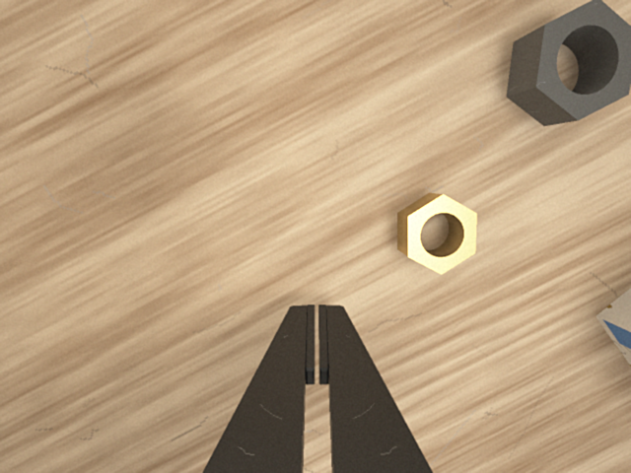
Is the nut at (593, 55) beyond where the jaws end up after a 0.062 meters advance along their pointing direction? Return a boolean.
False

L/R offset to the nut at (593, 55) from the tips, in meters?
Close to 0.076 meters to the right.

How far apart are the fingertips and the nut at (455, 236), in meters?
I'd put it at 0.045 meters.

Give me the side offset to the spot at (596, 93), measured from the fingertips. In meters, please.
Looks like 0.072 meters to the right.

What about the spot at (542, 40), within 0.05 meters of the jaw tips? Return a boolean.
False

